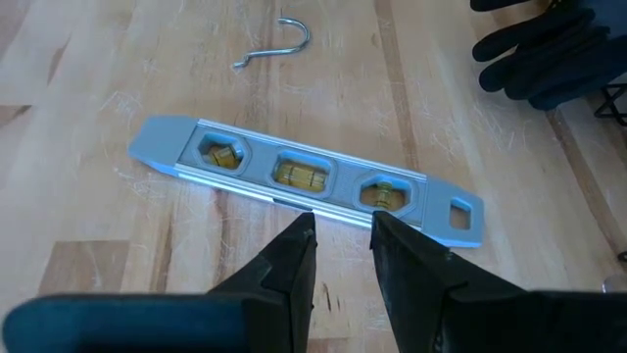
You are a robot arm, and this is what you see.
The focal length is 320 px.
What's the horizontal direction, as seen in this image, that the small metal hook located at (284, 21) should be moved to line up with the gripper? Right
Is the level located at (308, 177) more than 3.6 cm off the line the gripper points along? True or false? False
Looking from the small metal hook located at (284, 21) in the image, is the level located at (308, 177) up or down? Down
